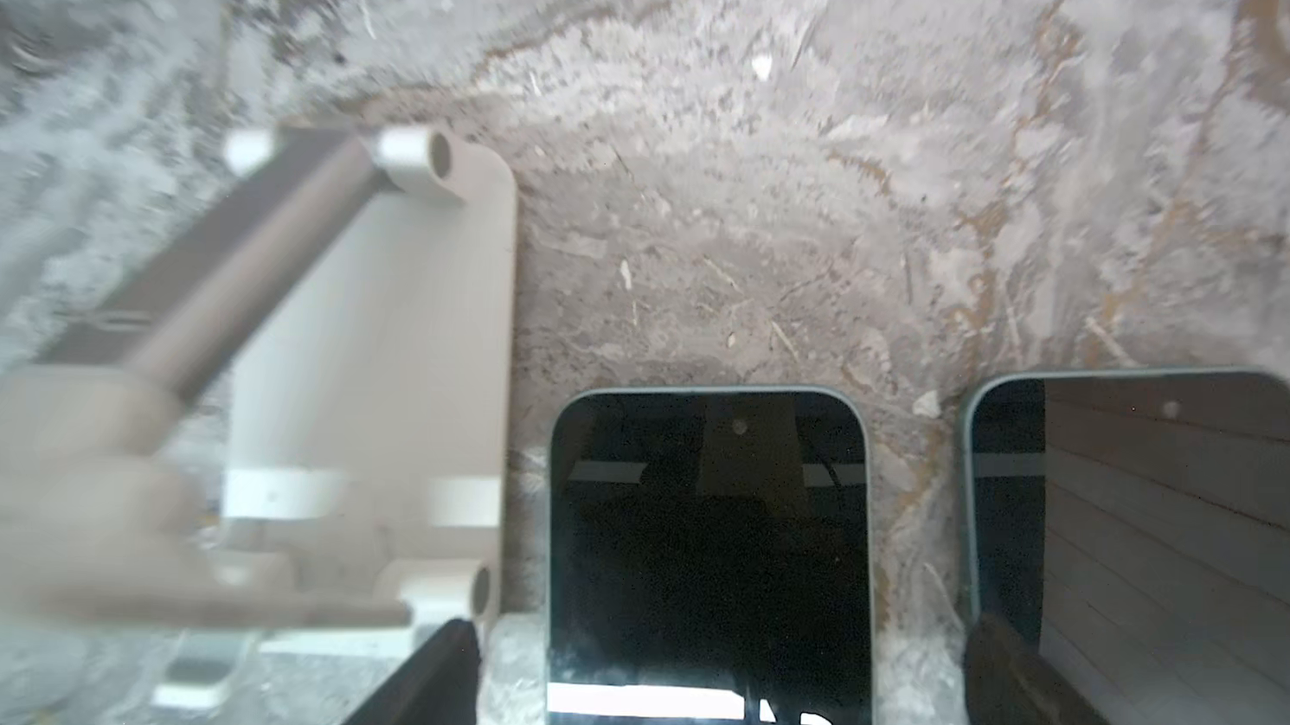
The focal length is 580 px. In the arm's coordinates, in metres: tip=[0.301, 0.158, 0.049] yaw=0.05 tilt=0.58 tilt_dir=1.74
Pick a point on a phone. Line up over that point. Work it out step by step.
Phone: at (706, 511)
Going straight down, the gripper lands at: (724, 579)
Offset right in the image ≈ -0.003 m
Offset up in the image ≈ 0.013 m
Image right, in the arm's axes = (cos(yaw), sin(yaw)) = (cos(0.05), sin(0.05)) = (0.999, 0.050)
Image up, in the arm's axes = (-sin(yaw), cos(yaw)) = (-0.050, 0.999)
Move = offset right * image right + offset up * image up = -0.003 * (0.999, 0.050) + 0.013 * (-0.050, 0.999) = (-0.004, 0.013) m
Target = tip + move = (0.301, 0.158) + (-0.004, 0.013) = (0.297, 0.171) m
Distance to move = sqrt((-0.004)^2 + 0.013^2) = 0.014 m
Already lined up (within 0.02 m)? 0.014 < 0.02, so yes
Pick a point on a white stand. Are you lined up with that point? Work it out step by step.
White stand: at (369, 386)
Going straight down, the gripper lands at: (724, 579)
Offset right in the image ≈ -0.087 m
Offset up in the image ≈ 0.039 m
Image right, in the arm's axes = (cos(yaw), sin(yaw)) = (cos(0.05), sin(0.05)) = (0.999, 0.050)
Image up, in the arm's axes = (-sin(yaw), cos(yaw)) = (-0.050, 0.999)
Move = offset right * image right + offset up * image up = -0.087 * (0.999, 0.050) + 0.039 * (-0.050, 0.999) = (-0.089, 0.035) m
Target = tip + move = (0.301, 0.158) + (-0.089, 0.035) = (0.212, 0.193) m
Distance to move = sqrt((-0.089)^2 + 0.035^2) = 0.096 m
Lined up (within 0.02 m)? 0.096 >= 0.02, so no
